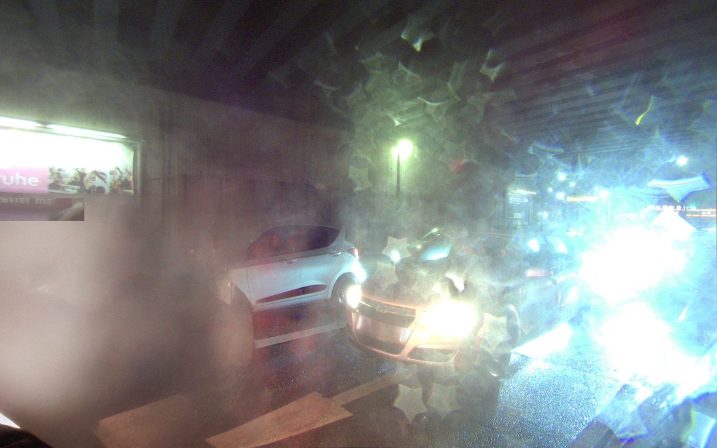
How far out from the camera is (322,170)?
13.8 m

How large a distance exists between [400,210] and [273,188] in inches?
252

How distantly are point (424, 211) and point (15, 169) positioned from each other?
14588mm

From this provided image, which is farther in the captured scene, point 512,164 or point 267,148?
point 512,164

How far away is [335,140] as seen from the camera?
14184 millimetres

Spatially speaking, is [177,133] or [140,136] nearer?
[140,136]

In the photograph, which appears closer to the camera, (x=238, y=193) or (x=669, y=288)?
(x=669, y=288)

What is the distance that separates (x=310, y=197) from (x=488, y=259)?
9.08 metres

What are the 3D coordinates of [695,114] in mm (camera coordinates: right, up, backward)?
(12257, 3632, -13293)

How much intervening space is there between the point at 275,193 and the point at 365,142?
4.68m

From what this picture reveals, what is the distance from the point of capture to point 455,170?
19.8m

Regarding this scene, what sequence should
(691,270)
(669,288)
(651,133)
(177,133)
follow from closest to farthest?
(669,288) < (177,133) < (691,270) < (651,133)

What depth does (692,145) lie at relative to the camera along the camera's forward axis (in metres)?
18.2

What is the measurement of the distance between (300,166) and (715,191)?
2550 inches

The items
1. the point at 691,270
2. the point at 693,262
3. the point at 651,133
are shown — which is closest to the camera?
the point at 691,270

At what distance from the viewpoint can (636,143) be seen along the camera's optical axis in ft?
60.0

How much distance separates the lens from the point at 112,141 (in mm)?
9255

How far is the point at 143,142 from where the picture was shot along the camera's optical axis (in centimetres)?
980

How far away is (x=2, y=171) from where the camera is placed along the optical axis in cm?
794

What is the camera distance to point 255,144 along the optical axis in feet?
39.2

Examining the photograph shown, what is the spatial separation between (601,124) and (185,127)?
50.6ft

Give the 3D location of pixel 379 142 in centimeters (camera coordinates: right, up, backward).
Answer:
(111, 317, -1578)

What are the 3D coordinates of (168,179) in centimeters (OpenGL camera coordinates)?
(-514, 108, -1030)
